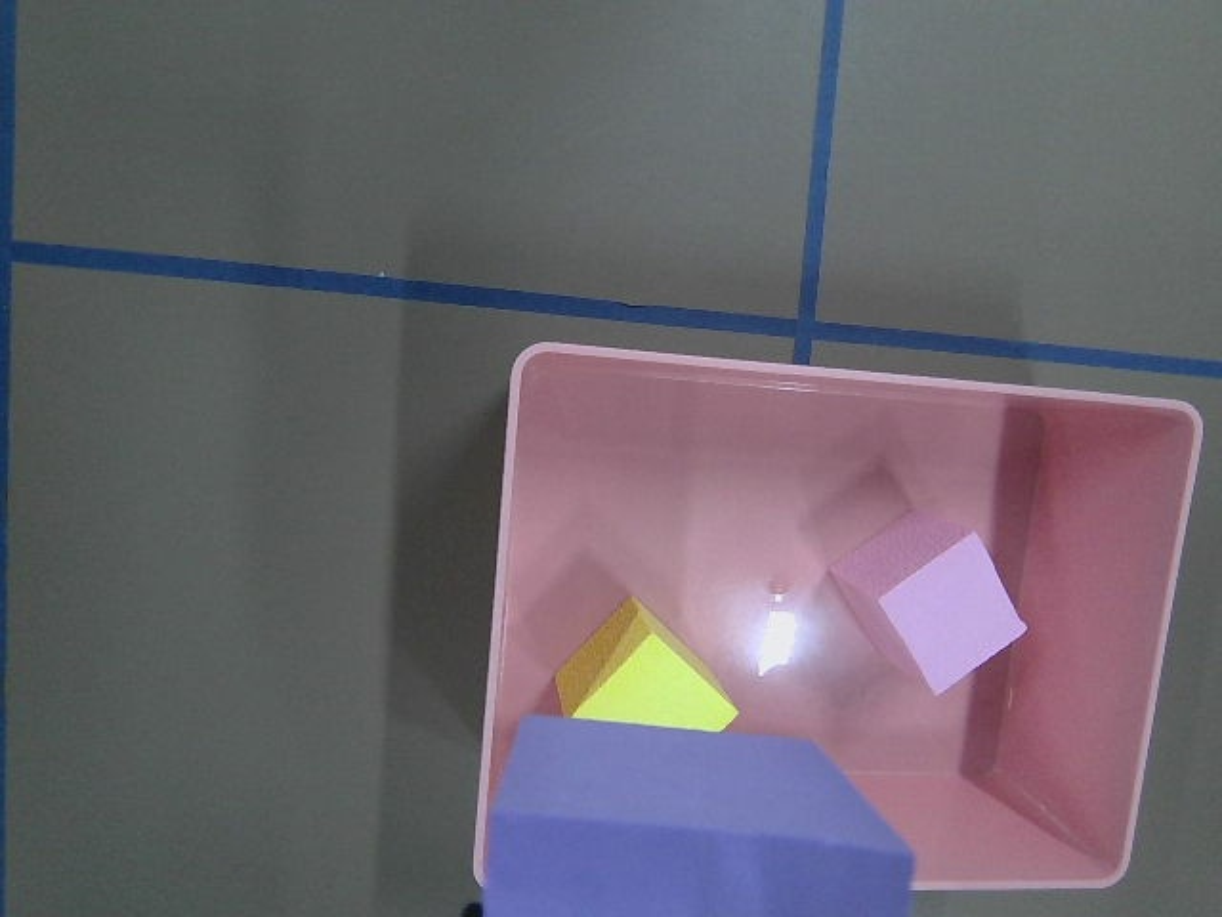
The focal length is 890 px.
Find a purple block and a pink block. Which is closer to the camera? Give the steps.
Purple block: pixel (621, 820), depth ≈ 12.5 cm
Pink block: pixel (923, 587), depth ≈ 44.7 cm
Compare the depths: 12.5 < 44.7
Answer: purple block
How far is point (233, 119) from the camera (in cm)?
42.9
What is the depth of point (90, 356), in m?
0.43
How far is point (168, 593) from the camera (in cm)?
45.4
